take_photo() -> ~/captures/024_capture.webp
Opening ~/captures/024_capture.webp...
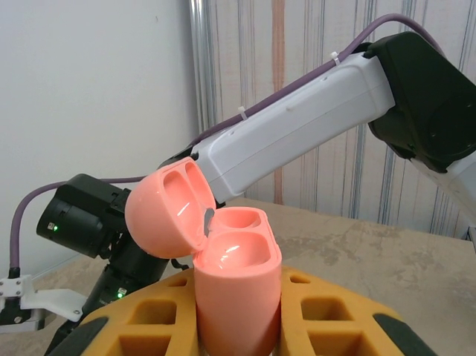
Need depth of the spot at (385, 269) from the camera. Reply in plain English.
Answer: The depth is 527 mm.
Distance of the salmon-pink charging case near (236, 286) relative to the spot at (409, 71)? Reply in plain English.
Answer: Around 243 mm.
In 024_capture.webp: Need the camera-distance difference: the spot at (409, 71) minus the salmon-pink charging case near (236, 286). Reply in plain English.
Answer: Around 169 mm deeper.
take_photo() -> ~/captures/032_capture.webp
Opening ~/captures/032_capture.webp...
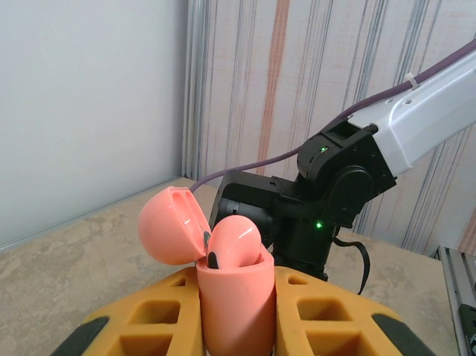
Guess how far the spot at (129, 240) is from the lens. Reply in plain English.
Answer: The camera is 580 mm from the spot at (129, 240).
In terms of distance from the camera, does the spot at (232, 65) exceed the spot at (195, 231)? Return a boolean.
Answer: True
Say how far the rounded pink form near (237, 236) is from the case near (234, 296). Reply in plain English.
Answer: 16 mm or so.
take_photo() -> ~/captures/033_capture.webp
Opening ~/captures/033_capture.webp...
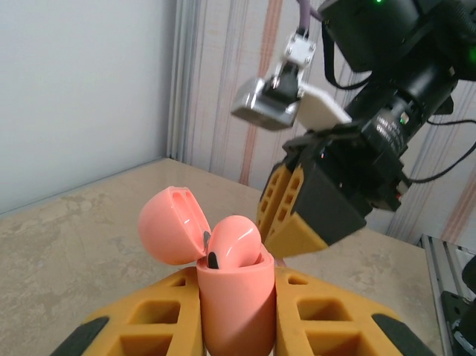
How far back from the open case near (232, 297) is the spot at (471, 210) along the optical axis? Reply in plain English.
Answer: 555 mm more distance.
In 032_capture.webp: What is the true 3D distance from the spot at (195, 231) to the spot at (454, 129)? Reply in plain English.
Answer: It comes to 264 mm.
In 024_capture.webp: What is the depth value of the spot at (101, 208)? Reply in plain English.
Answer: Roughly 276 mm from the viewpoint.
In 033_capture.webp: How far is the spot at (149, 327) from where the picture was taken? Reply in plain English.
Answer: Maybe 59 mm.
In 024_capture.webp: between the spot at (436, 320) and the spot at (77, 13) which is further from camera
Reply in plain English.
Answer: The spot at (77, 13) sits farther back.
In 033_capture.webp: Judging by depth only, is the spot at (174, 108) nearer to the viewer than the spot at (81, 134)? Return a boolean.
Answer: False
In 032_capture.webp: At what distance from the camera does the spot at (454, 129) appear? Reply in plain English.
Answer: About 249 mm from the camera.
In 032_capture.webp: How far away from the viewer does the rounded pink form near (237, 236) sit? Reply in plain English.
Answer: Depth: 82 mm.
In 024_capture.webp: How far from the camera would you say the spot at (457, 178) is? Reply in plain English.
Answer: That's 271 mm.
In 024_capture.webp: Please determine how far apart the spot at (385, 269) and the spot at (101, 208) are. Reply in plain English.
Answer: Looks like 496 mm.
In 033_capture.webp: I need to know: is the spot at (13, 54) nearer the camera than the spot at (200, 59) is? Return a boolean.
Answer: True
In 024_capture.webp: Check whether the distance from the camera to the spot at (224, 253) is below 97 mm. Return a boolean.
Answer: True
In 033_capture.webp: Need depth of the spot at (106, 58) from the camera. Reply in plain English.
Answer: The camera is 697 mm from the spot at (106, 58).
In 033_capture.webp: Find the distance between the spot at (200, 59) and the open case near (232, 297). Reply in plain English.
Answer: Somewhere around 840 mm.
